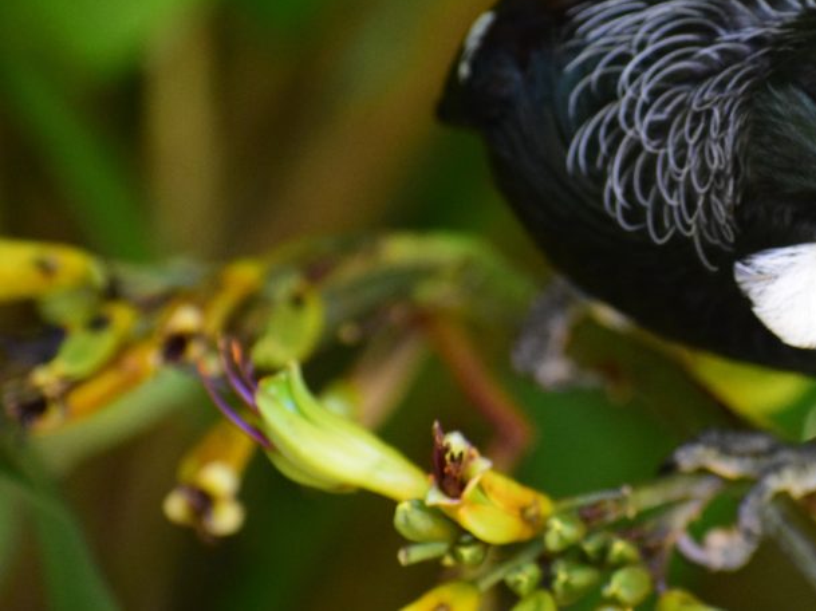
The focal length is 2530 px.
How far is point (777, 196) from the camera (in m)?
0.36
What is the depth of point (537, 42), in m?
0.40
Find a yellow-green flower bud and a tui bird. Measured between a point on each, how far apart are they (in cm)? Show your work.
Yellow-green flower bud: pixel (328, 444), depth ≈ 33.2 cm
Tui bird: pixel (785, 144), depth ≈ 35.8 cm
Gap across the image ≈ 7.2 cm
Depth gap = 35.8 - 33.2 = 2.6 cm
Distance = √(gap across the image² + depth gap²) = √(7.2² + 2.6²) = 7.7 cm
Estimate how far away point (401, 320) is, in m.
0.39
